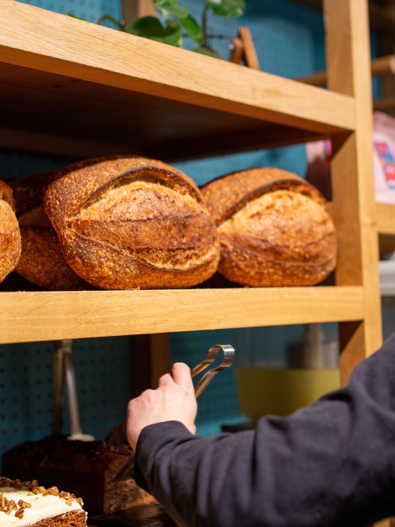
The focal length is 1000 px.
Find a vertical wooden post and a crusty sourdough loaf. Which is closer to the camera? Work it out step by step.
Vertical wooden post: pixel (353, 177), depth ~ 150.7 cm
Crusty sourdough loaf: pixel (133, 223), depth ~ 122.6 cm
Depths: 122.6 < 150.7
Closer: crusty sourdough loaf
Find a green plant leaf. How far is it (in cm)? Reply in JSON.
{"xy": [155, 31], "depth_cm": 148.2}
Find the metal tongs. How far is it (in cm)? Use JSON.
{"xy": [200, 387], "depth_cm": 130.3}
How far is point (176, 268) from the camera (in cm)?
127.2
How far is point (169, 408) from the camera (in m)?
1.145
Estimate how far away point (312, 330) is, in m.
1.729
